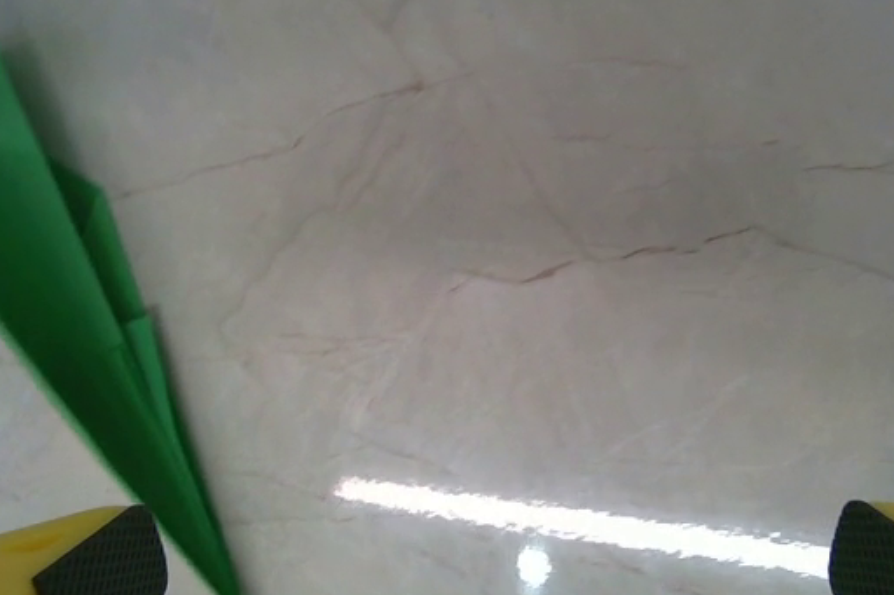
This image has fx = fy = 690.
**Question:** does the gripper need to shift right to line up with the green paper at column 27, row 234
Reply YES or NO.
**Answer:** NO.

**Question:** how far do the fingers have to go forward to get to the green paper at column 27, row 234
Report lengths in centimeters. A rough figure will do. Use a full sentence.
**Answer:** For the fingertips to be even with the green paper at column 27, row 234, the arm must advance 11 cm.

